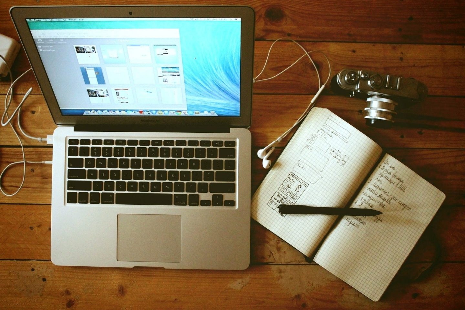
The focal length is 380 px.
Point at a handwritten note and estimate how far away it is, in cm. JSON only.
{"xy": [381, 232], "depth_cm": 61.0}
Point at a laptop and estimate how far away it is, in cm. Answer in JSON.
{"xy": [146, 132], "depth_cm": 61.2}
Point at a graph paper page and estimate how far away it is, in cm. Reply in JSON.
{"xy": [314, 177], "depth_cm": 62.2}
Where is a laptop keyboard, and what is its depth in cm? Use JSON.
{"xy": [151, 171], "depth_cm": 60.6}
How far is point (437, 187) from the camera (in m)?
0.643
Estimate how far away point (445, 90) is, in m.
0.664
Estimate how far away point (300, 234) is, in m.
0.614
